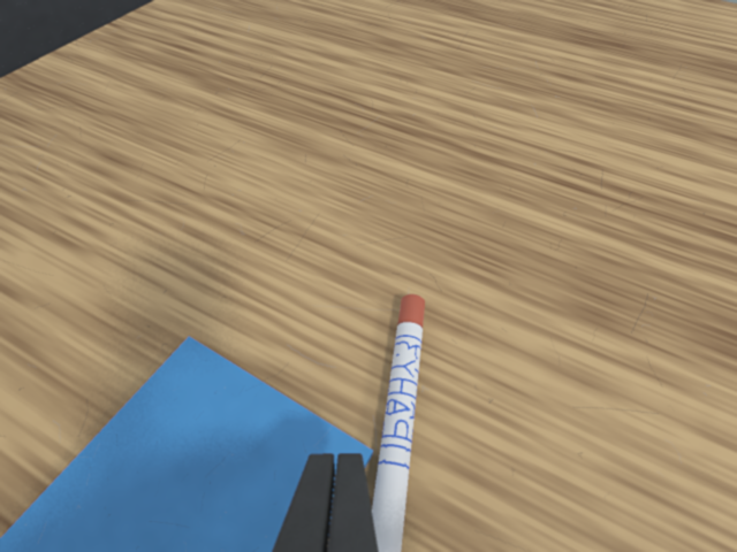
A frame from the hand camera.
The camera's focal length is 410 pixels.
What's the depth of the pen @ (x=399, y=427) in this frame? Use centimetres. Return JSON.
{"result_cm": 14.0}
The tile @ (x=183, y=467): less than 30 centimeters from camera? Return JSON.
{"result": true}
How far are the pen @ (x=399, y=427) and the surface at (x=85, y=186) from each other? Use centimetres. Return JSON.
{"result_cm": 20.5}
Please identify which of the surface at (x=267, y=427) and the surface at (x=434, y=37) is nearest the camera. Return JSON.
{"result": "surface at (x=267, y=427)"}
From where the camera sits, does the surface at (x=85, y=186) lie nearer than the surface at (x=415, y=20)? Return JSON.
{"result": true}
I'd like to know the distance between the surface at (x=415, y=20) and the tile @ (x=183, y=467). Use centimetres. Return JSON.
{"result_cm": 35.7}
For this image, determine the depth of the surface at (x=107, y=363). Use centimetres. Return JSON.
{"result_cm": 16.1}
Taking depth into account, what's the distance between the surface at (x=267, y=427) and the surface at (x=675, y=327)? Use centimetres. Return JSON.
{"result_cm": 17.4}
